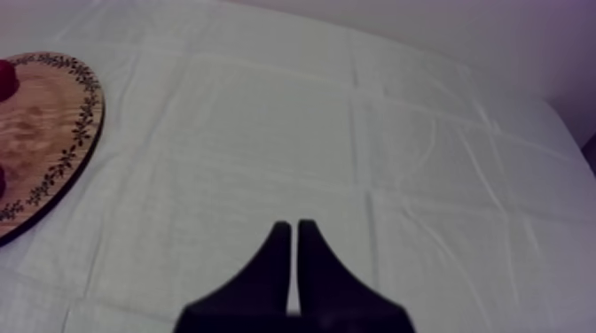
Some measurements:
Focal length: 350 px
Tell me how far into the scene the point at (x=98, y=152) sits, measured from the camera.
308 mm.
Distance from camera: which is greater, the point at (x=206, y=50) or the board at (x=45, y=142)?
The point at (x=206, y=50).
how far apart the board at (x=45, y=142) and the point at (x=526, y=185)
624 mm.
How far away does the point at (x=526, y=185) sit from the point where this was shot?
434 mm.
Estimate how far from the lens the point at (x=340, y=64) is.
512 mm.
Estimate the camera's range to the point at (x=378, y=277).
291 mm.
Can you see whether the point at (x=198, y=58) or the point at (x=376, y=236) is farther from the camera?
The point at (x=198, y=58).
